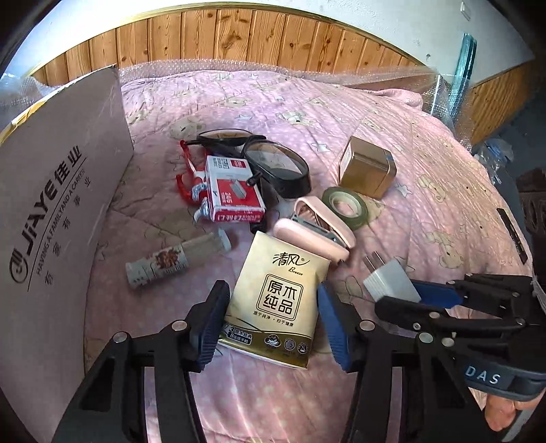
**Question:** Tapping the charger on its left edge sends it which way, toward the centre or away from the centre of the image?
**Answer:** Away from the centre.

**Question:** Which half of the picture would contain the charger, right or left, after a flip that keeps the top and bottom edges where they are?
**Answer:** Left.

